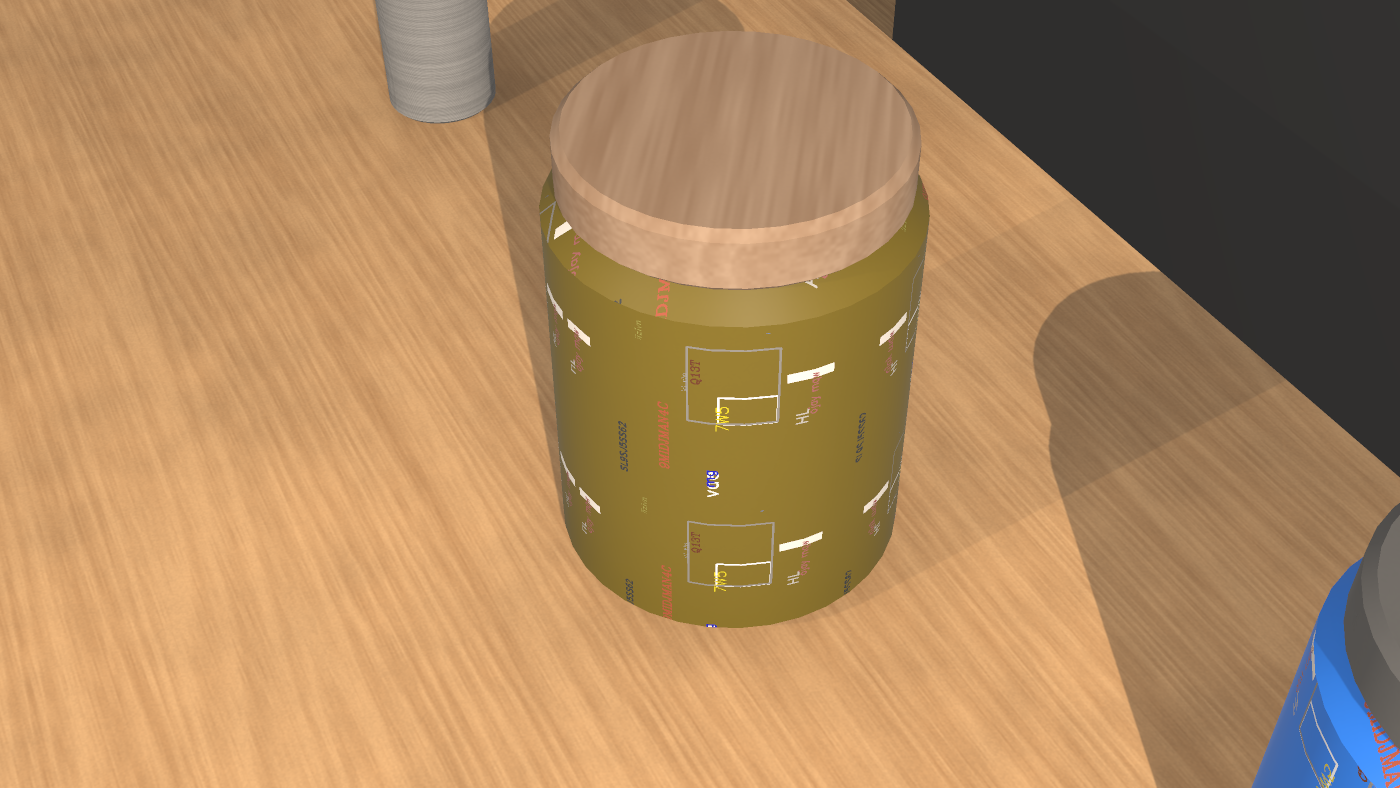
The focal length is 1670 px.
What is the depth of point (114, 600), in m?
0.404
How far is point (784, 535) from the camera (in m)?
0.371
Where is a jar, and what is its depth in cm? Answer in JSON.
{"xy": [732, 321], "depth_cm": 32.7}
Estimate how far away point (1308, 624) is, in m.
0.398
